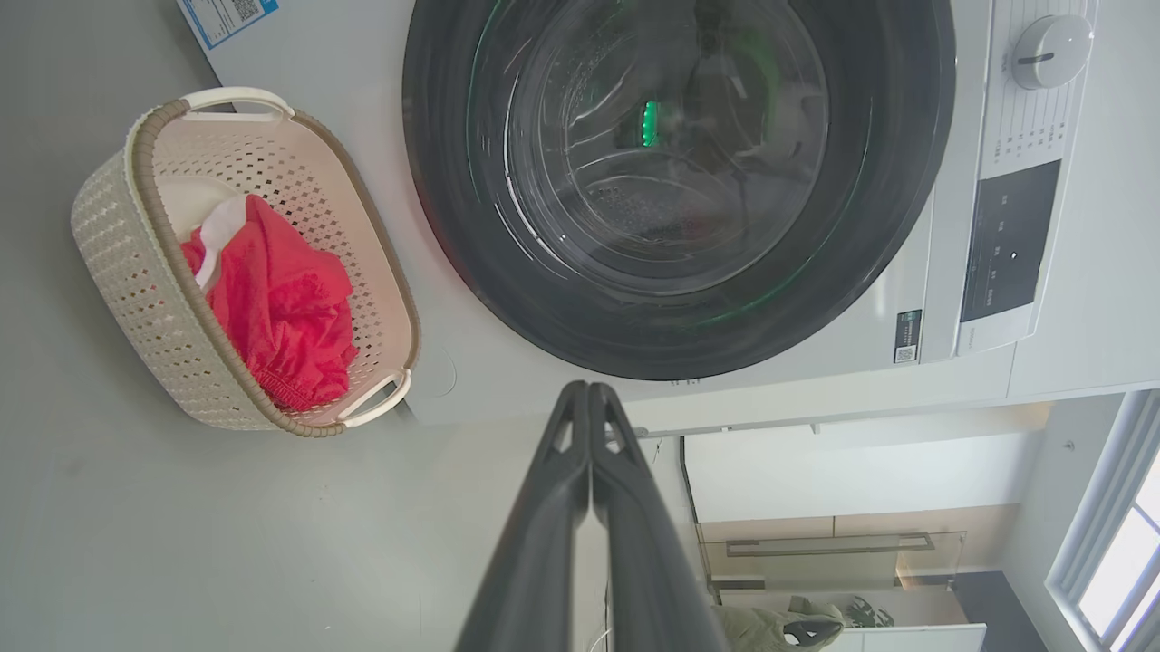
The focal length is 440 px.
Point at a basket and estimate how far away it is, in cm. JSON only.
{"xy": [135, 271], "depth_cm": 25.6}
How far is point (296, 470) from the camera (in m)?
0.47
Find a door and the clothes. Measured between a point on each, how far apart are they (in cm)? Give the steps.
Door: pixel (888, 180), depth ≈ 35.0 cm
Clothes: pixel (281, 309), depth ≈ 37.9 cm
Offset in the image plane ≈ 51.9 cm
Depth offset = 37.9 - 35.0 = 2.9 cm
Straight-line distance = √(offset in the image plane² + depth offset²) = √(51.9² + 2.9²) = 52.0 cm
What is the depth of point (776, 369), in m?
0.45
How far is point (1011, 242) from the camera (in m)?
0.37
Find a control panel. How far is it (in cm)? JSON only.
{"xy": [1007, 244], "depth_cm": 37.1}
